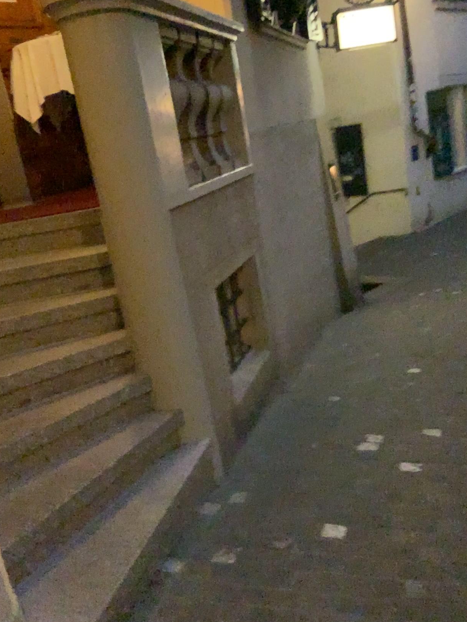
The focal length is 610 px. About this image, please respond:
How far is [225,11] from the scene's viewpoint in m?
3.86

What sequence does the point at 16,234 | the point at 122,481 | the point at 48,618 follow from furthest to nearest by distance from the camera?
the point at 16,234 → the point at 122,481 → the point at 48,618

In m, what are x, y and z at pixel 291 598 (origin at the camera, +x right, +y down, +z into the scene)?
(0.20, 0.99, 2.14)

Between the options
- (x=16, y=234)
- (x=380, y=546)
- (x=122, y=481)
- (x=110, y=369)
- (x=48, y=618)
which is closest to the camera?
(x=48, y=618)

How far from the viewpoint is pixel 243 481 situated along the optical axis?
3.01 metres

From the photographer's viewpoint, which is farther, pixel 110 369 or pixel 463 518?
pixel 110 369

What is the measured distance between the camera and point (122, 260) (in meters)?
2.71

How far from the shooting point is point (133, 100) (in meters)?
2.46

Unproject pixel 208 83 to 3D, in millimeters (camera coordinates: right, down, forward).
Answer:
(-141, -1286, 3410)

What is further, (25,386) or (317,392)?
(317,392)

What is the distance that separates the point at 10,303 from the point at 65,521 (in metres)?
1.12

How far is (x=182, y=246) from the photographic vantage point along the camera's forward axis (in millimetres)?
2798

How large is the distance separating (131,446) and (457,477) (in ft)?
4.89

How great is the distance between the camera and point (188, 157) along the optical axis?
9.80ft

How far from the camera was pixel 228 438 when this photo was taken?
3.13 metres

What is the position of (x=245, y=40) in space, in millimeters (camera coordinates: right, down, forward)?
(80, -1776, 3952)

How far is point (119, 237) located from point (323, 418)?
1.78 metres

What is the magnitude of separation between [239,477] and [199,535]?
0.51m

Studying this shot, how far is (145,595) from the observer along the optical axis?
2241 mm

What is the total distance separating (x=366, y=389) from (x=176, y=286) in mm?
1917

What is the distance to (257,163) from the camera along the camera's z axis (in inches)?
161

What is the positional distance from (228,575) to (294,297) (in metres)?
2.81

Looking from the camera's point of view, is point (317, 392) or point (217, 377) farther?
point (317, 392)
